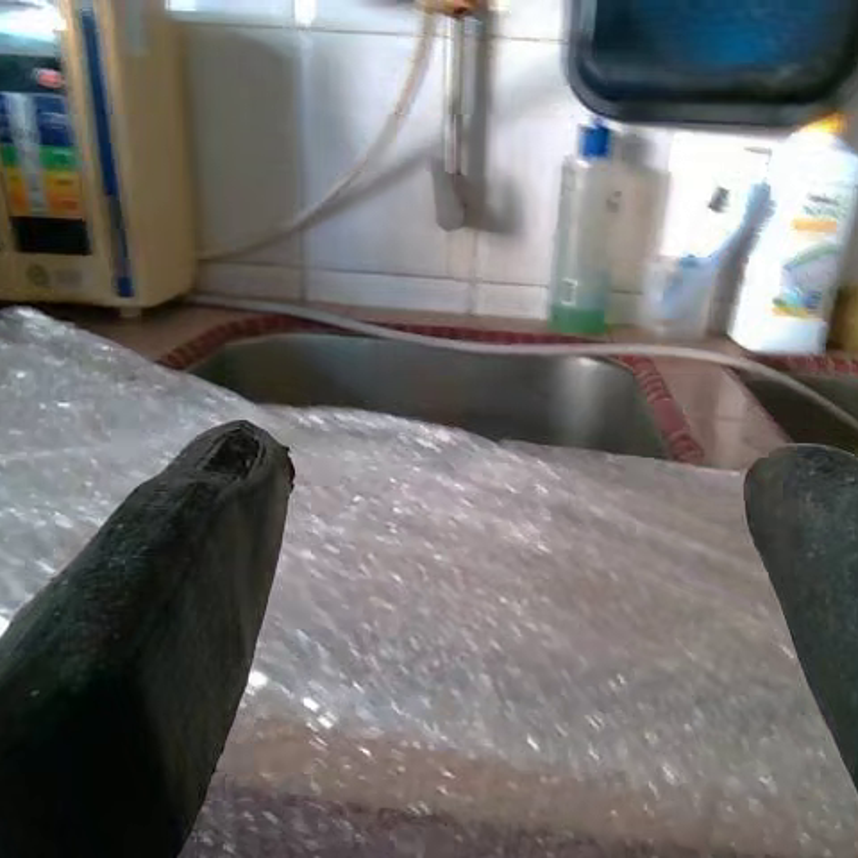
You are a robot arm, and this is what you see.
Does the soap bottle at (x=587, y=213) measure wider than 20 millimetres across? Reply YES or NO.
YES

What's the camera's distance to the soap bottle at (x=587, y=213)? I need it in mm. Reply in plain English.
In this image, the depth of the soap bottle at (x=587, y=213) is roughly 688 millimetres.

What size is the soap bottle at (x=587, y=213) along its longest edge? I need it in mm. Reply in plain English.
The span of the soap bottle at (x=587, y=213) along its longest direction is 199 millimetres.

